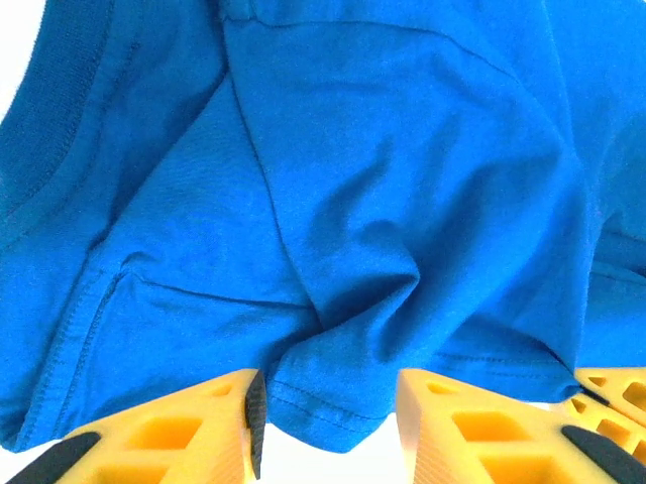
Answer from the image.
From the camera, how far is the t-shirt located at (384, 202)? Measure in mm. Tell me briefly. Approximately 171 mm.
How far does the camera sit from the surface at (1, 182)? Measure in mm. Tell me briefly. The camera is 117 mm from the surface at (1, 182).
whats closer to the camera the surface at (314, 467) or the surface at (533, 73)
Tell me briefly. The surface at (533, 73), by the look of it.
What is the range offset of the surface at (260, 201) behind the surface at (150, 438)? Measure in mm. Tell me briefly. The surface at (260, 201) is farther by 85 mm.
